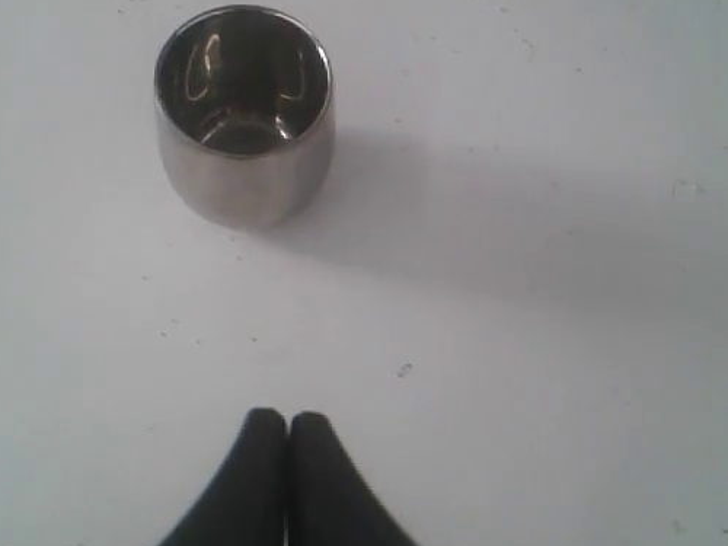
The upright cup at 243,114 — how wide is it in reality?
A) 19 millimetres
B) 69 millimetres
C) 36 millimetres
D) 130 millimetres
B)
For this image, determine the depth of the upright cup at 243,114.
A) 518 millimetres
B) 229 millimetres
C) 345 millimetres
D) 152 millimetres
C)
